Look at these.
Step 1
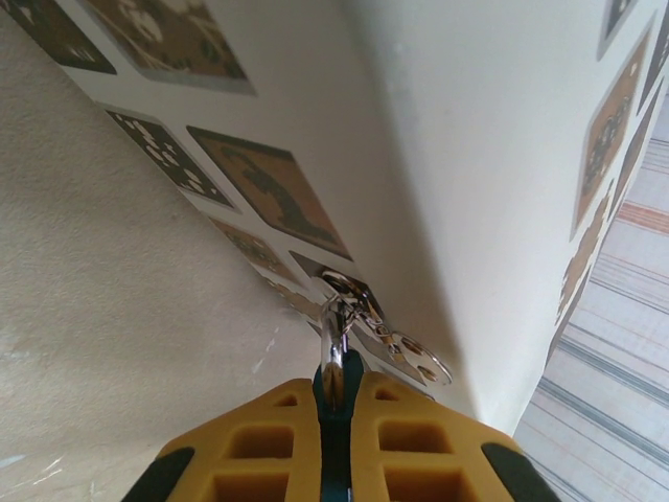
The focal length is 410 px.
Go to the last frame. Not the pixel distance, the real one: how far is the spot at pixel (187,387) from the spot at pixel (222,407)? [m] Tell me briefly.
About 0.028 m.
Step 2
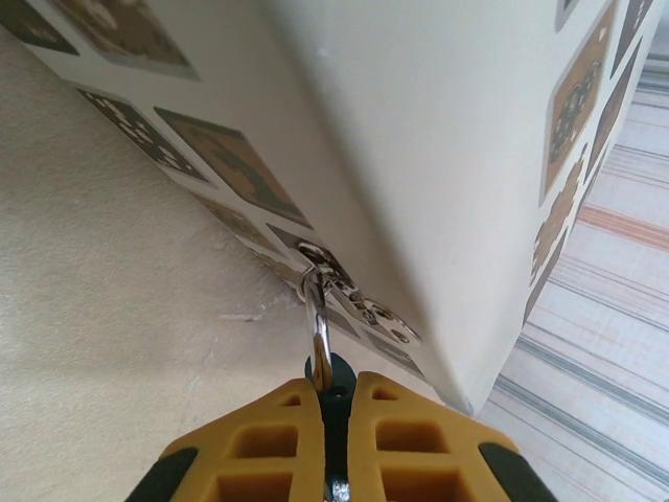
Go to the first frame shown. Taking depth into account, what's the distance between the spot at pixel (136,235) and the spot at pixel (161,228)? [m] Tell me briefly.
Best guess: 0.008 m.
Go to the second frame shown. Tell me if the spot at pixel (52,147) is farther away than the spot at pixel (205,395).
Nope
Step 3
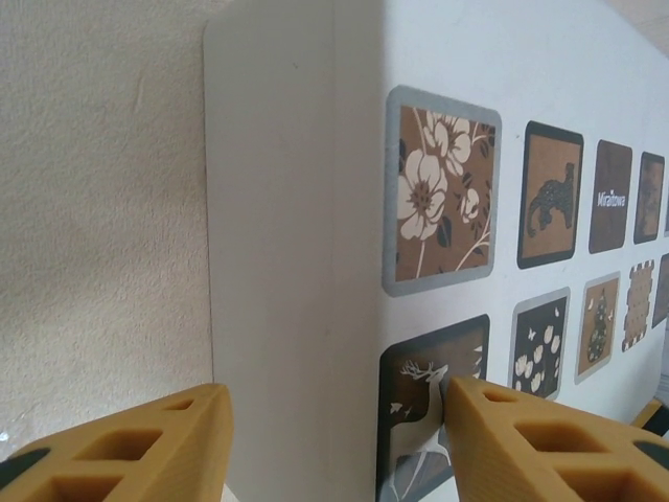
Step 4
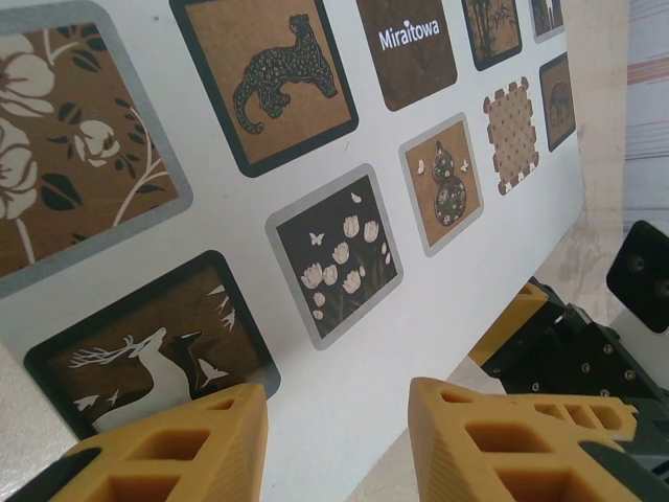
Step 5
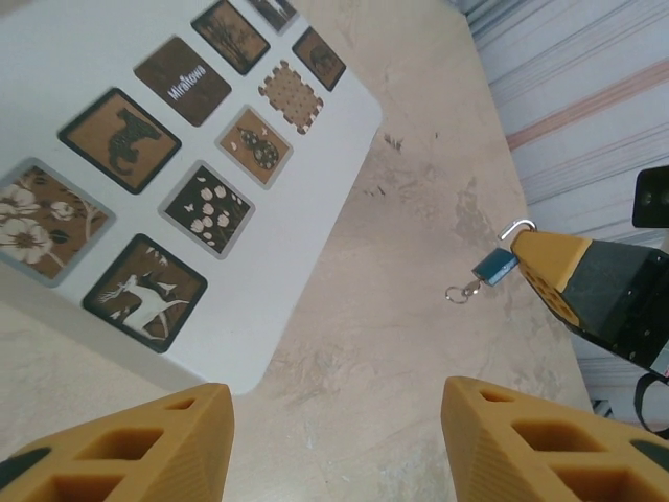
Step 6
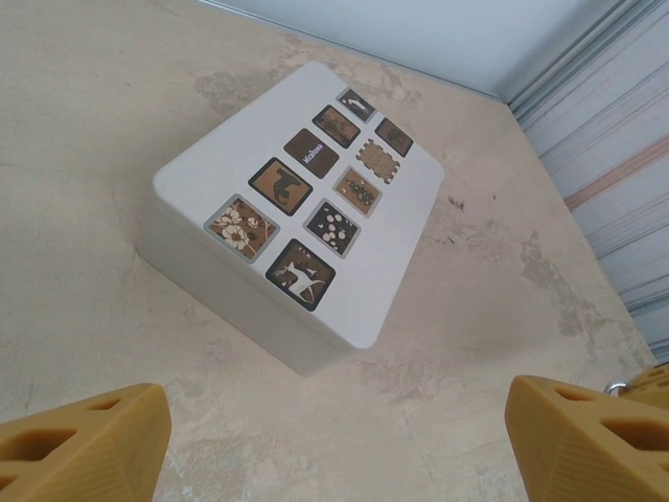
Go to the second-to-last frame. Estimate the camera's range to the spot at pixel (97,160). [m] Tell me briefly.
I'd estimate 0.174 m.
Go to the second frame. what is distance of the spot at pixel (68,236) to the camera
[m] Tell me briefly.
0.109 m from the camera.
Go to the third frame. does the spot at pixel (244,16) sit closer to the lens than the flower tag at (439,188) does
Nope
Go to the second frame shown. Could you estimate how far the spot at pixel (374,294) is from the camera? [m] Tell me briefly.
Roughly 0.079 m.
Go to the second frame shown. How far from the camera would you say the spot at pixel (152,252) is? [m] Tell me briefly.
It's 0.130 m away.
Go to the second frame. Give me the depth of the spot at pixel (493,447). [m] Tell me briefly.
Roughly 0.062 m.
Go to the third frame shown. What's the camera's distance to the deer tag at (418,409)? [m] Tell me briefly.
0.088 m from the camera.
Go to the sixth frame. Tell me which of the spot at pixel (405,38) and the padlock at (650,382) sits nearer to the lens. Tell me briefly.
The padlock at (650,382) is closer.
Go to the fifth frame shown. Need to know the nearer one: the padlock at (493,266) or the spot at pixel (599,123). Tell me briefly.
It's the padlock at (493,266).
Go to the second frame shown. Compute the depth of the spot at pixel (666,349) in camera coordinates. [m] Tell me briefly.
It's 0.553 m away.
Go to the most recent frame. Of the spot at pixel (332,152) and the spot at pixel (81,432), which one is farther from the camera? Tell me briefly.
the spot at pixel (332,152)
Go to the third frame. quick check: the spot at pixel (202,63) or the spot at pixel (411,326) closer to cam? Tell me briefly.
The spot at pixel (411,326) is closer.
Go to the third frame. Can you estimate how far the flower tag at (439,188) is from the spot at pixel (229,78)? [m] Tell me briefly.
Approximately 0.071 m.
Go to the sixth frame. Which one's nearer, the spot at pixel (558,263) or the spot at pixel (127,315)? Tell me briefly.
The spot at pixel (127,315) is nearer the lens.
